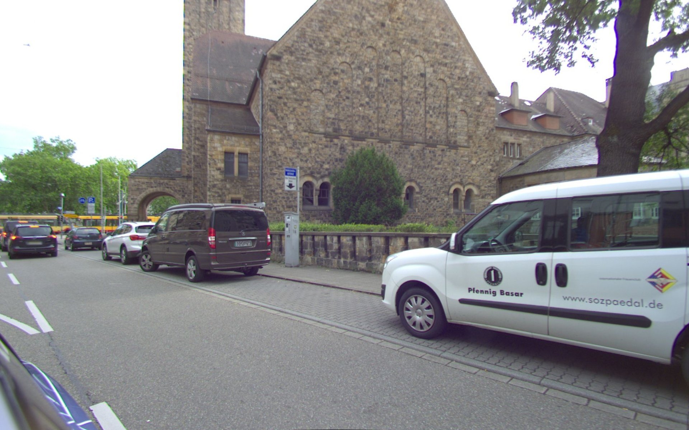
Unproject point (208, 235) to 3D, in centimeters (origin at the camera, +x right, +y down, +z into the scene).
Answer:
(-310, 49, 850)

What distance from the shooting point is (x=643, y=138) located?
9250 millimetres

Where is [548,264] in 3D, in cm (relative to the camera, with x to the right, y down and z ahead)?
(198, 47, 340)

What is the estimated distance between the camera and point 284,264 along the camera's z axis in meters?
12.4

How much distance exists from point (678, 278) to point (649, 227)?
412mm

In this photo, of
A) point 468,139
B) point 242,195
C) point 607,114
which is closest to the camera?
point 607,114

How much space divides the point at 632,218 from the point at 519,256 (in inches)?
37.5

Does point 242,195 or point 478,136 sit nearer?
point 242,195

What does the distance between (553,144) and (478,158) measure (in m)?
10.9

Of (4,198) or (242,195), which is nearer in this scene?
(242,195)

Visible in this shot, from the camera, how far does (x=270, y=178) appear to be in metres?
19.9

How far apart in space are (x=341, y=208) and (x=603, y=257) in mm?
16374

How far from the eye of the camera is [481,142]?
82.7 ft

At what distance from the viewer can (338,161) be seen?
70.1ft

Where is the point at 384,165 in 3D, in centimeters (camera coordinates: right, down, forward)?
(241, -251, 1915)

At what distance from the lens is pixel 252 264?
30.1 ft

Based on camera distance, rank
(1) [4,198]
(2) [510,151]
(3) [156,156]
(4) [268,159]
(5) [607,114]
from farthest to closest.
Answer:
1. (1) [4,198]
2. (3) [156,156]
3. (2) [510,151]
4. (4) [268,159]
5. (5) [607,114]

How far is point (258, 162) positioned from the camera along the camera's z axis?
72.3ft

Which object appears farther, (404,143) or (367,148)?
(404,143)

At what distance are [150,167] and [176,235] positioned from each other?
36602mm

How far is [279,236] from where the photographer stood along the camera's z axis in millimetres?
12889

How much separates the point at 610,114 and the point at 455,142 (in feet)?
48.4

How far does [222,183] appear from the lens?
69.7 ft
